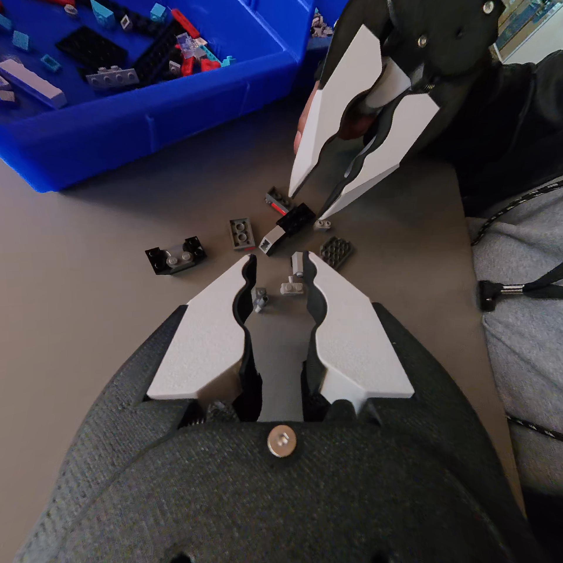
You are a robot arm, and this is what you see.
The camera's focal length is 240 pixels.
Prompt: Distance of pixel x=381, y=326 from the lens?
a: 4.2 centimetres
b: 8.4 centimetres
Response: b

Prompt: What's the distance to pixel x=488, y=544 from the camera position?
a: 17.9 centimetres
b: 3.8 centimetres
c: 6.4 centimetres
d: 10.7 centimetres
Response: b

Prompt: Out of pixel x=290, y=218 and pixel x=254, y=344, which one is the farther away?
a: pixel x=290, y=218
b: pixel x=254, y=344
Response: a

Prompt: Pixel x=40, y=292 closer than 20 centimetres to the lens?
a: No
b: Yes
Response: b

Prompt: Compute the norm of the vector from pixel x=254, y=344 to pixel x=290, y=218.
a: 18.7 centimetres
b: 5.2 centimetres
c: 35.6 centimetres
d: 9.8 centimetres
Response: d

